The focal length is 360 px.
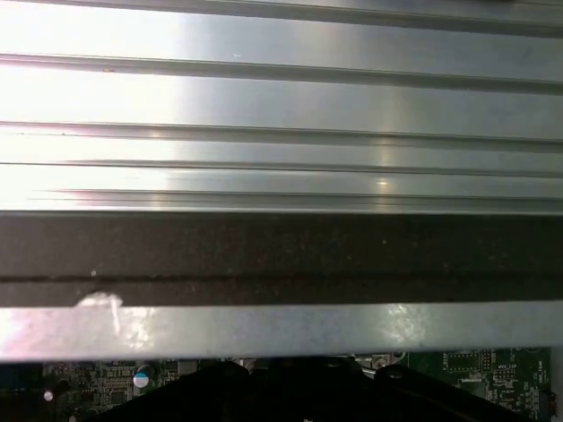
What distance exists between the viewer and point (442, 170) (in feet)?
0.807

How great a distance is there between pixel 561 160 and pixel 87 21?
13.04 inches

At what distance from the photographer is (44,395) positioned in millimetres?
172

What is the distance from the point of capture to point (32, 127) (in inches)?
8.47

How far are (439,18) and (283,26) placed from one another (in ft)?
0.357

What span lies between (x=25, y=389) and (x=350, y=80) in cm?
26.0

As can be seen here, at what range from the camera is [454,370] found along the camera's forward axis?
204 millimetres

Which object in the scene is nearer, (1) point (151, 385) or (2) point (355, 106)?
(1) point (151, 385)

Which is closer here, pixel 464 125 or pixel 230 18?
pixel 230 18

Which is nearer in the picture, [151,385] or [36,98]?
[151,385]

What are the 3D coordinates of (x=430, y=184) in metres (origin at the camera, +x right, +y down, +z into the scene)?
(0.103, -0.019, 0.245)

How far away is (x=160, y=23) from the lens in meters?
0.220

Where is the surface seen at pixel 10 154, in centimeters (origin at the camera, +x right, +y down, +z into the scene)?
(-16.4, -3.4, 21.3)

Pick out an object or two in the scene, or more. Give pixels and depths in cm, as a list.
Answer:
- ribbed table (282, 104): 23.3 cm

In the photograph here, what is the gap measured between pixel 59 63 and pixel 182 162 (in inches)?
3.70

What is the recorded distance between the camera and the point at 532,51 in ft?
0.821

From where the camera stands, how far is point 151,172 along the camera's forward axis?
0.739ft

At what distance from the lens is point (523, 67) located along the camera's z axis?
250 millimetres
